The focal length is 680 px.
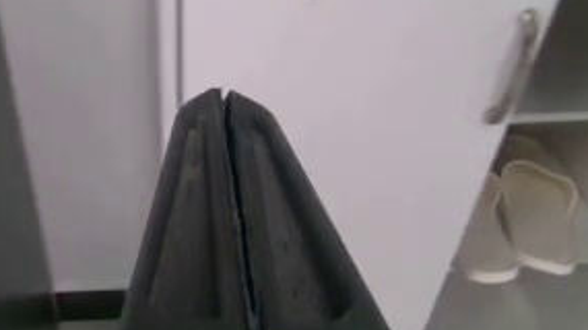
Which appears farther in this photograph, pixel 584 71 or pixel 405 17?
pixel 584 71

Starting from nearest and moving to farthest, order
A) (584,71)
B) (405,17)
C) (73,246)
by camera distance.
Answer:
(405,17) → (584,71) → (73,246)

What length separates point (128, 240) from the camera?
94.4 cm

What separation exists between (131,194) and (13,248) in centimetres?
19.5

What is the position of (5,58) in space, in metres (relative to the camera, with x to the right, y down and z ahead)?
(-0.321, -0.118, 0.699)

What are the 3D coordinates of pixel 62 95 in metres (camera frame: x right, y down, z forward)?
(-0.274, -0.081, 0.759)

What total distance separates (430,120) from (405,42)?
7.7 centimetres

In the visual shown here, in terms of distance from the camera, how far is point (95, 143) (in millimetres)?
818

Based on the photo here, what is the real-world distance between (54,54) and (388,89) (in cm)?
40.5

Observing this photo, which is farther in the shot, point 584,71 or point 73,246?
point 73,246

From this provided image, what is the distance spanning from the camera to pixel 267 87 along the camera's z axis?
1.579 feet

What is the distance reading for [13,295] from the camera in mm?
714

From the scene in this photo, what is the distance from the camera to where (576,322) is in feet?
2.828

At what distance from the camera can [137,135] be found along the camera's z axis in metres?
0.822

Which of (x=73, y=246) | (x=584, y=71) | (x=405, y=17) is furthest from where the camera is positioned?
(x=73, y=246)

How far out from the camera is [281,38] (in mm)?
457

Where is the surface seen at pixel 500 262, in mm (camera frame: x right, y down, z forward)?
(207, 101, 745)

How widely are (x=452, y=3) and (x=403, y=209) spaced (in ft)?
0.626

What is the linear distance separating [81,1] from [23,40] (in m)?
0.082

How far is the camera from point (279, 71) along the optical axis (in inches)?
18.66

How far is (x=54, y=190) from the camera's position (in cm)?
85.8

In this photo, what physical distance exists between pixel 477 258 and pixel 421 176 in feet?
0.702
